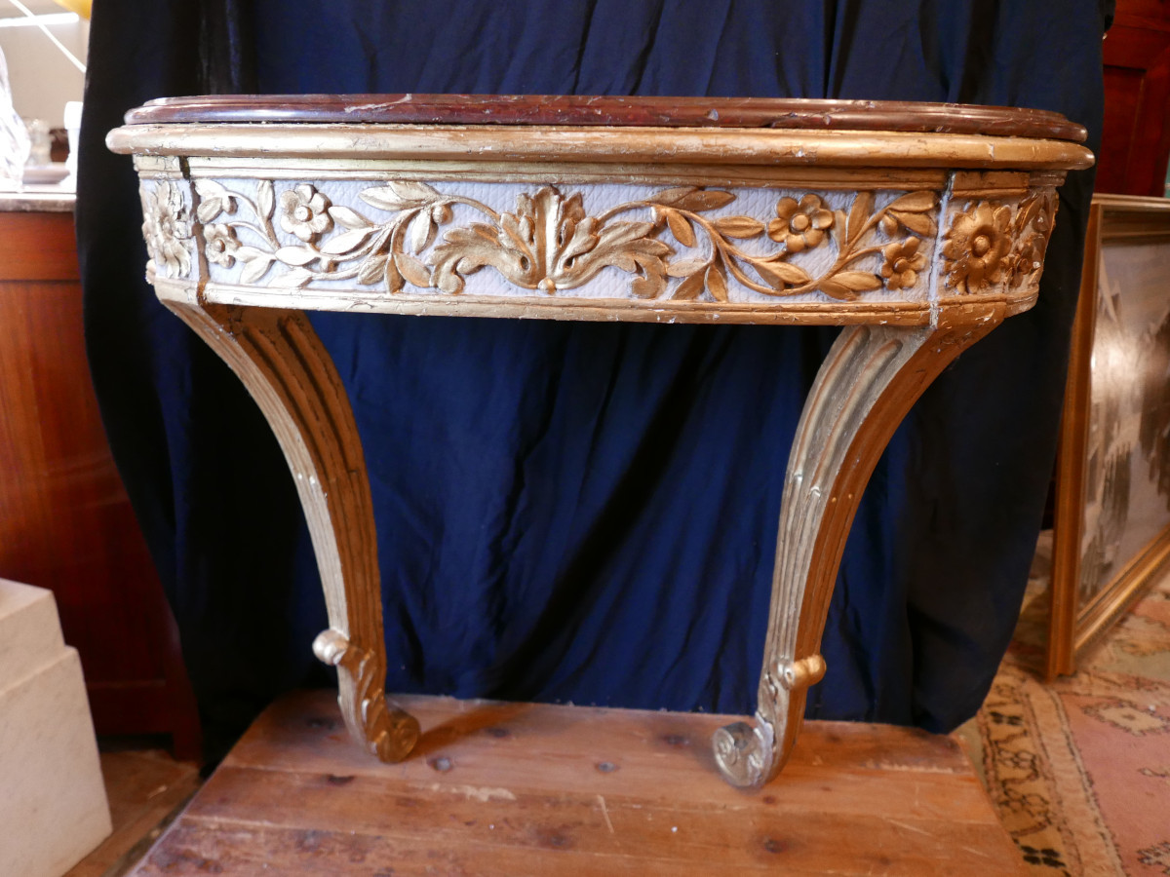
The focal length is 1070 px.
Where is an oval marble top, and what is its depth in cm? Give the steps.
Location: (604, 116)
Edge pixels: (127, 116), (1081, 130)
Apparent span = sqrt((1081 - 127)**2 + (130 - 116)**2) = 954 px
Real span ~ 93.0 cm
Depth = focal length * real span / apparent span = 1070 * 93.0 / 954 = 104.3 cm
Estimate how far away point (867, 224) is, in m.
1.07
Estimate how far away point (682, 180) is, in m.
1.06
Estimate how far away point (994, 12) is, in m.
1.53
